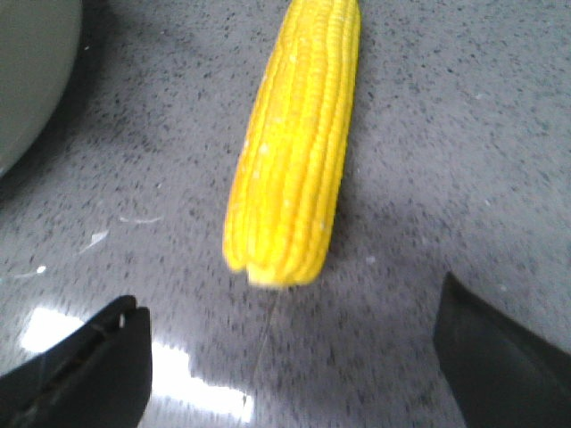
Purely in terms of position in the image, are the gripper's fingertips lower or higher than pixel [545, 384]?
higher
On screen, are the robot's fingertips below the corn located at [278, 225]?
yes
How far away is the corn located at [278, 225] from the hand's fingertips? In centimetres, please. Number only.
7.9
